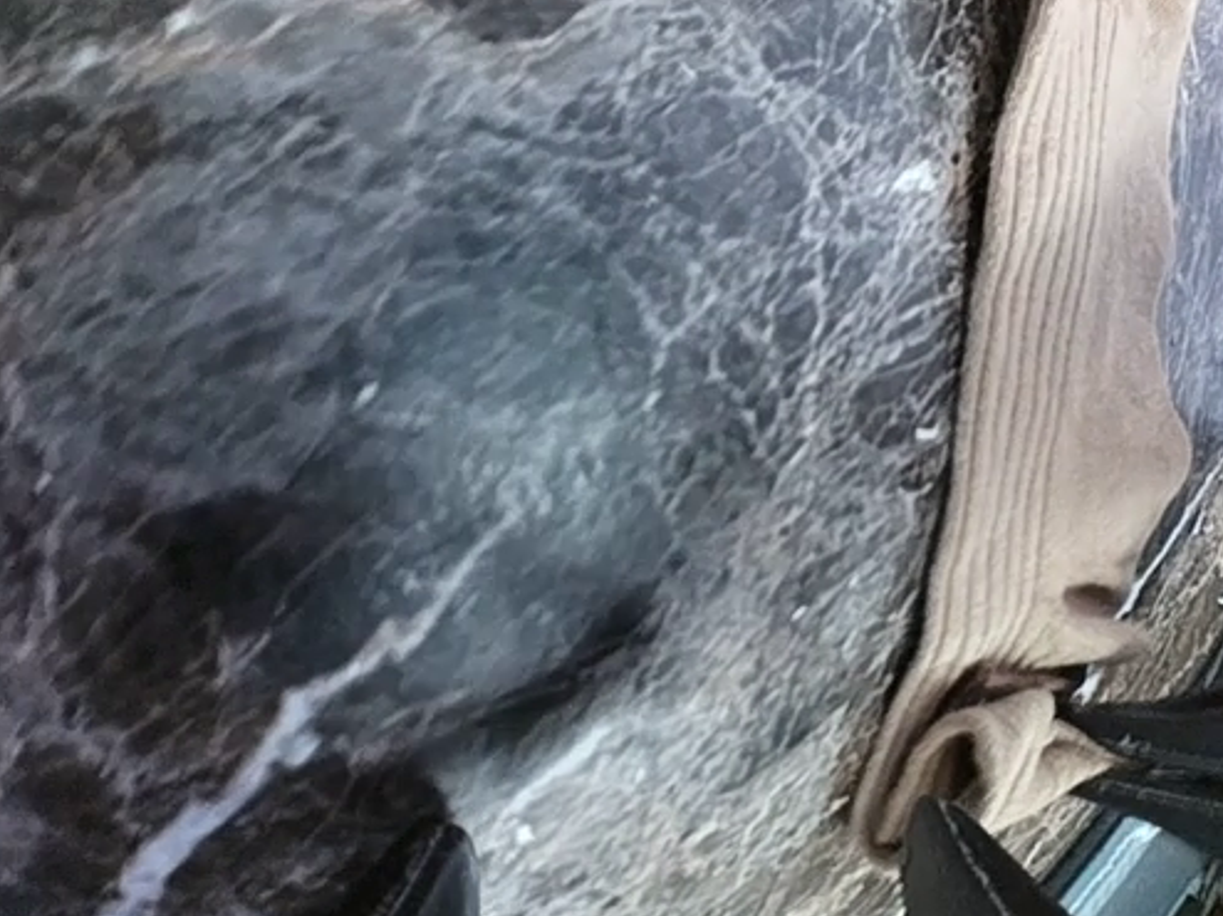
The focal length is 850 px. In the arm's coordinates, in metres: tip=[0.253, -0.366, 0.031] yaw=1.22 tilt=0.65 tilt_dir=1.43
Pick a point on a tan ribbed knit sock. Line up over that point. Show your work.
Tan ribbed knit sock: at (1073, 451)
Going straight down, the gripper lands at: (604, 774)
Error right in the image ≈ 0.102 m
Error up in the image ≈ 0.024 m
Image right, in the arm's axes = (cos(yaw), sin(yaw)) = (cos(1.22), sin(1.22)) = (0.344, 0.939)
Image up, in the arm's axes = (-sin(yaw), cos(yaw)) = (-0.939, 0.344)
Move = error right · image right + error up · image up = 0.102 · (0.344, 0.939) + 0.024 · (-0.939, 0.344) = (0.013, 0.104) m
Goal = tip + move = (0.253, -0.366) + (0.013, 0.104) = (0.266, -0.262) m
Length of the move = √(0.013² + 0.104²) = 0.105 m
Lined up before moving (within 0.02 m)? 0.105 ≥ 0.02, so no
